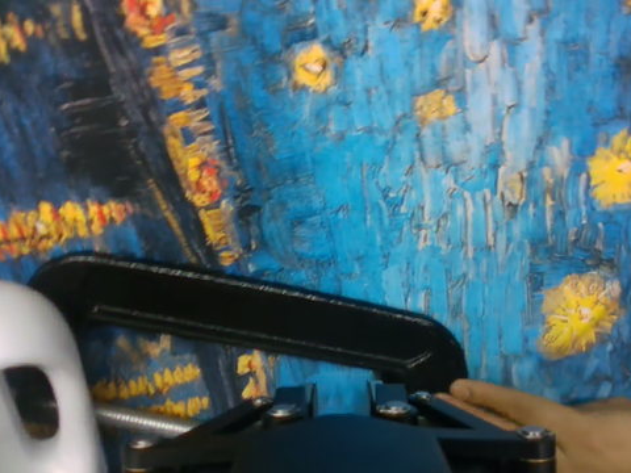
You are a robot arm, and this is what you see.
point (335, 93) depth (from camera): 33.3 centimetres
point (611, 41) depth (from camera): 31.6 centimetres
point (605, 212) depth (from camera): 36.0 centimetres
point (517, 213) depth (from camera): 36.1 centimetres
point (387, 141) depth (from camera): 34.4 centimetres
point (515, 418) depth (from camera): 37.9 centimetres
